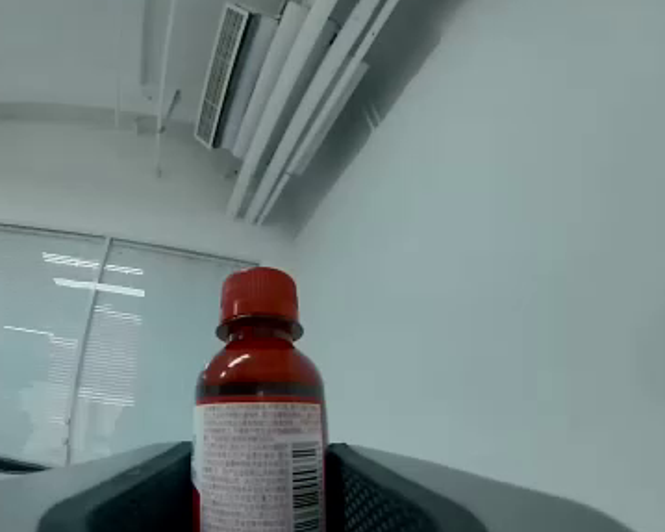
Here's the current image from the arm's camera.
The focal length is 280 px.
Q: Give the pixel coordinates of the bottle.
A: (260, 447)
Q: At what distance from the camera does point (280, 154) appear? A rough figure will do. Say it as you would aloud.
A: One hundred sixty-eight centimetres.
